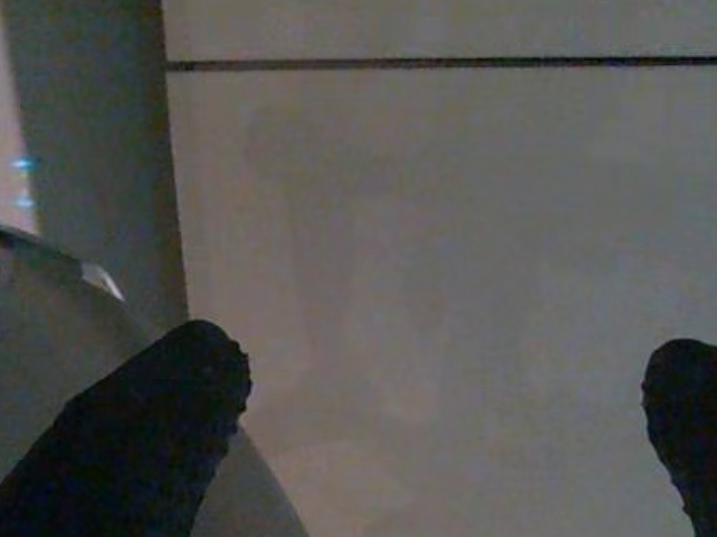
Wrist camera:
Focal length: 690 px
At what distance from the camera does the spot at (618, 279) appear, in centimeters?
Approx. 33.6cm.
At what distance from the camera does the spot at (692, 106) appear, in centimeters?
Approx. 29.6cm.
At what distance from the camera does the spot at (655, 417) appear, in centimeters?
Approx. 9.9cm.
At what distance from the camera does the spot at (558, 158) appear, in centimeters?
Approx. 34.5cm.
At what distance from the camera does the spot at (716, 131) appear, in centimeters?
Approx. 29.2cm.
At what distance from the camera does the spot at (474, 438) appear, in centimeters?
Approx. 42.5cm.
